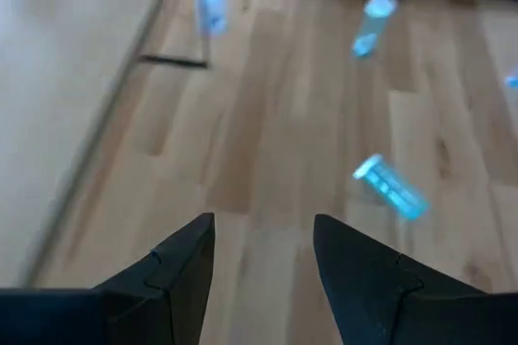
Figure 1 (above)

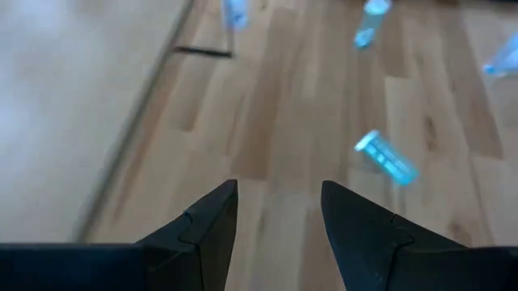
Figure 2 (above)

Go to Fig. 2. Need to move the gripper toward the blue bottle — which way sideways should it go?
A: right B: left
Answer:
A
